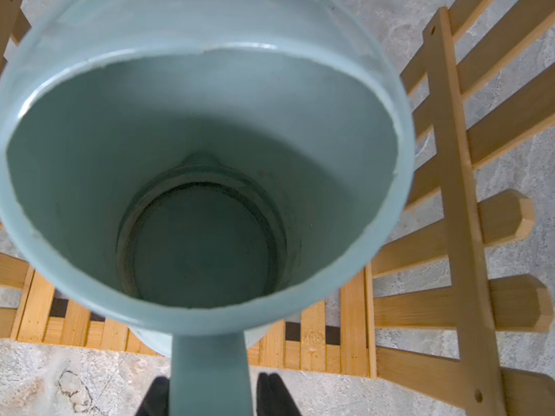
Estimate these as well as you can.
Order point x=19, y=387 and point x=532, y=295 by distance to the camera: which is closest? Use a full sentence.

Of point x=19, y=387 and point x=532, y=295, the one in front from the camera's view is point x=532, y=295.

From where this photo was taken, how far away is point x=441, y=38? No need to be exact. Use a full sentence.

From where the picture was taken, point x=441, y=38 is about 229 mm away.

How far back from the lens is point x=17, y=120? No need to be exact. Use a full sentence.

Point x=17, y=120 lies at roughly 67 mm from the camera.

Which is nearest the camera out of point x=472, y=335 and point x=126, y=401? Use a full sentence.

In this photo, of point x=472, y=335 and point x=126, y=401, the one closer to the camera is point x=472, y=335.

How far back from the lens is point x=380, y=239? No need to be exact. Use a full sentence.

The z-distance from the camera to point x=380, y=239 is 85 mm.

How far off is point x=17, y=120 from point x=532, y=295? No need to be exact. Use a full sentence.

Taking depth into account, point x=532, y=295 and point x=17, y=120 are 193 mm apart.

